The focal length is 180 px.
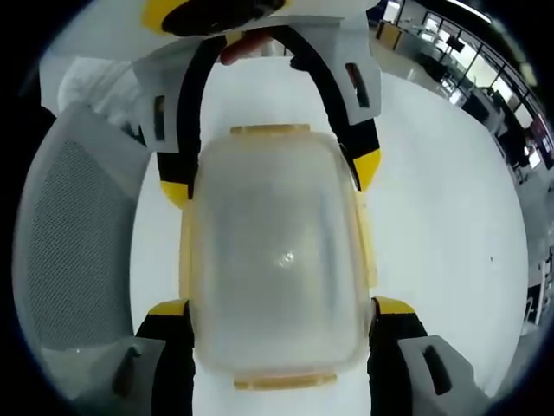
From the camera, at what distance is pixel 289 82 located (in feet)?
0.87

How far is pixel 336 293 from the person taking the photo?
0.13 m

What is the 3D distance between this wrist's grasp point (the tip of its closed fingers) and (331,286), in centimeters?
2.8

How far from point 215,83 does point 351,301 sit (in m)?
0.39

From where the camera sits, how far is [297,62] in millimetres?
272

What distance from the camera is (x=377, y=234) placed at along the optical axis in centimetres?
18.0

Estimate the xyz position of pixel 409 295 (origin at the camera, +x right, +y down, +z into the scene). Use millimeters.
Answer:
(150, 94, 157)

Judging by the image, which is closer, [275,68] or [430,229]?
[430,229]

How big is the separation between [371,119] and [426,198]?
0.651 feet

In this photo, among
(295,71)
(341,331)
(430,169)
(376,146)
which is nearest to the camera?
(376,146)

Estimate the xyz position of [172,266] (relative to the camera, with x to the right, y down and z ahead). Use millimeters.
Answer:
(-114, 56, 165)

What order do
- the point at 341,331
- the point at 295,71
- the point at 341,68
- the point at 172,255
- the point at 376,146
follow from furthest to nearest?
the point at 295,71 > the point at 172,255 > the point at 341,331 > the point at 376,146 > the point at 341,68

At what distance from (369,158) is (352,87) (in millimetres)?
48

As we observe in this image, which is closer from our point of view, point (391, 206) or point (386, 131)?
point (391, 206)

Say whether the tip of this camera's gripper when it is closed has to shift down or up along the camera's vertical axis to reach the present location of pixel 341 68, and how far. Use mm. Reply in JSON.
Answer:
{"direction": "up", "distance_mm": 117}

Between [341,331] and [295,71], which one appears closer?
[341,331]

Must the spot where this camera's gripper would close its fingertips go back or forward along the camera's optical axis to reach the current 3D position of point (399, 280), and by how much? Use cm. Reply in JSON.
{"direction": "forward", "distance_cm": 3.5}

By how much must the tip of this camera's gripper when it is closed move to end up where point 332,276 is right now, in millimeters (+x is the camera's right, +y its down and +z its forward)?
(30, -6, 6)

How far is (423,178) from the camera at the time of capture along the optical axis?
20.9 cm

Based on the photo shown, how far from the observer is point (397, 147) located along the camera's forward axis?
22.4 cm

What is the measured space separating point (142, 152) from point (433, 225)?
426 millimetres

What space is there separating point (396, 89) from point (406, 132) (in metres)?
0.17

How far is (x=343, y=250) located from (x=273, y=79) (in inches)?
12.22

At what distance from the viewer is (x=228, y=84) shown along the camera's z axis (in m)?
0.26

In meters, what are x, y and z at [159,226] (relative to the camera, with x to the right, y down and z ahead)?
(-0.138, 0.015, 0.177)

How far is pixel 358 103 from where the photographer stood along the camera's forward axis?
72mm

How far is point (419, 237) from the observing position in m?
0.18
